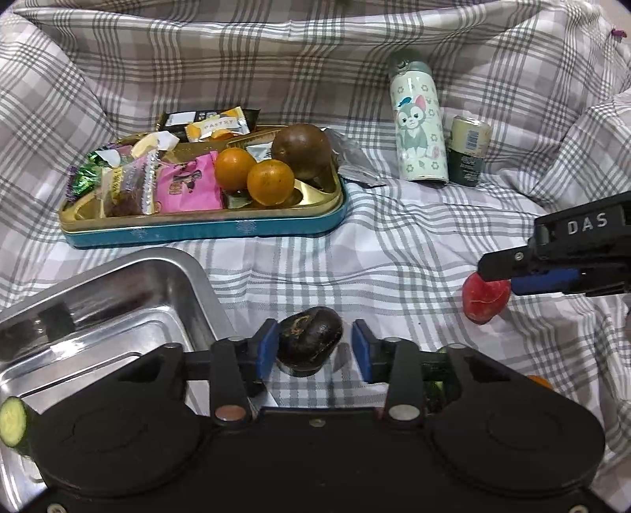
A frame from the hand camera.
Please tell me the depth of the cloth seen at x=394, y=253 as seen from the camera. No need to be exact. -> 250 millimeters
Not the pixel distance, the real one: how far is the brown fruit seen at x=302, y=150 from the cloth seen at x=394, y=253? No need to be exact. -> 127 millimeters
Tell me the distance between pixel x=89, y=161 and pixel x=562, y=188. No need to be exact. -> 622 millimeters
Please identify which of the brown fruit seen at x=302, y=150 and pixel x=448, y=294 is nearest the camera. -> pixel x=448, y=294
